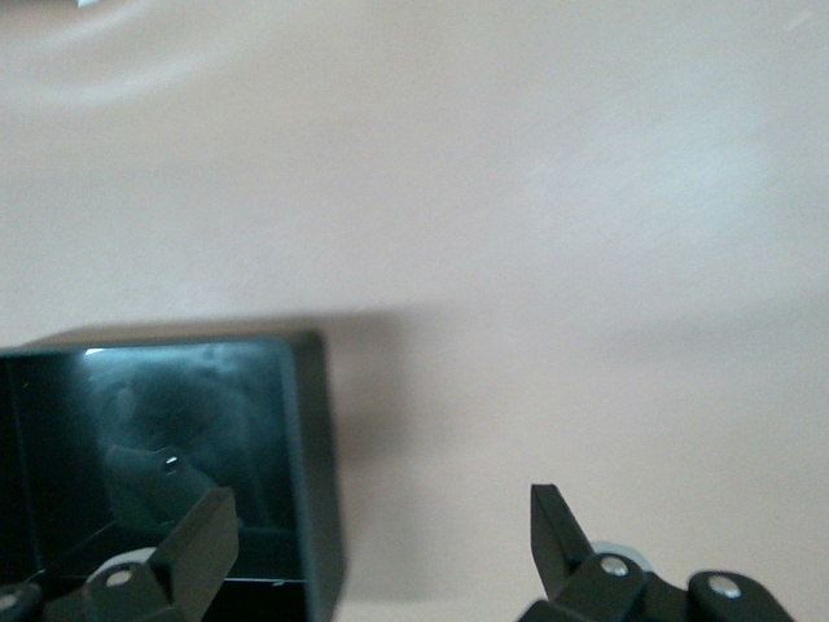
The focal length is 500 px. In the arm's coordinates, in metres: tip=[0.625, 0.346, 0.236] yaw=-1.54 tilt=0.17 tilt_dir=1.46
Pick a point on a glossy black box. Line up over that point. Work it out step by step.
Glossy black box: at (119, 433)
Going straight down, the gripper lands at: (450, 359)
Gap right in the image ≈ -0.290 m
Gap up in the image ≈ -0.068 m
Image right, in the arm's axes = (cos(yaw), sin(yaw)) = (cos(-1.54), sin(-1.54)) = (0.031, -1.000)
Image up, in the arm's axes = (-sin(yaw), cos(yaw)) = (1.000, 0.031)
Move = gap right * image right + gap up * image up = -0.290 * (0.031, -1.000) + (-0.068) * (1.000, 0.031) = (-0.077, 0.288) m
Goal = tip + move = (0.625, 0.346) + (-0.077, 0.288) = (0.548, 0.634) m
Distance to move = sqrt((-0.077)^2 + 0.288^2) = 0.298 m
Already lined up (within 0.02 m)? 0.298 >= 0.02, so no
